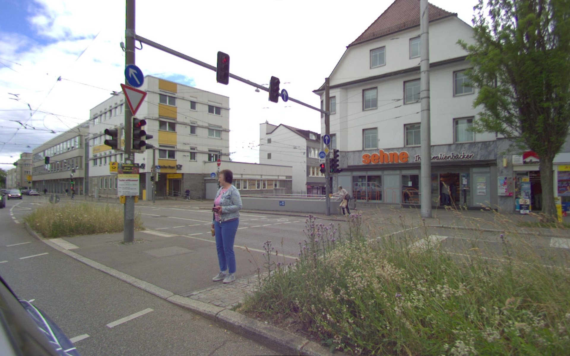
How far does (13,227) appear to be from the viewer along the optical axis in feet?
37.8

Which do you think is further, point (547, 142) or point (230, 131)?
point (230, 131)

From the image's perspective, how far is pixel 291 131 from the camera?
5830 centimetres

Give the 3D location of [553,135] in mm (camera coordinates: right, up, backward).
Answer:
(10393, 1533, -11272)

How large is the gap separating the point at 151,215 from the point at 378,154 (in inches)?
617

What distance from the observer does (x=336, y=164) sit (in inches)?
650

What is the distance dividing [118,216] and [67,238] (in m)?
1.80

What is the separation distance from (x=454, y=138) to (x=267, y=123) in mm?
46997

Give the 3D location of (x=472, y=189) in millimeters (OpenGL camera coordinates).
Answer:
(11702, -755, -18033)

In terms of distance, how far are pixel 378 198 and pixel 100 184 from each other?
45376 mm

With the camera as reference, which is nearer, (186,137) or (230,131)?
(186,137)

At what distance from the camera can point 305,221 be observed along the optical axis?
14.4m

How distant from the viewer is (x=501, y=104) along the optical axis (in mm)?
11735

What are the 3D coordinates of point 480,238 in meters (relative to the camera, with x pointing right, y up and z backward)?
(6.08, -1.81, -9.02)

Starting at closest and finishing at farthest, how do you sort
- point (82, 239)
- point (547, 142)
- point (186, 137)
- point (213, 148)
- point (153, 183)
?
point (82, 239) < point (547, 142) < point (153, 183) < point (186, 137) < point (213, 148)

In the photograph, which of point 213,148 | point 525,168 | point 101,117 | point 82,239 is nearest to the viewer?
point 82,239

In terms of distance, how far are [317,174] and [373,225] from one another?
47747 millimetres

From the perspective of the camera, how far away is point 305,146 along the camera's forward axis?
184 feet

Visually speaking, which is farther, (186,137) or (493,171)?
(186,137)

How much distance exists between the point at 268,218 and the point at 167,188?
31192 millimetres

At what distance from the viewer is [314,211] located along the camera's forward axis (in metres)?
17.8

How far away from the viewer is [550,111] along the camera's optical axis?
11.4 m

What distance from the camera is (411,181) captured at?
82.7 feet
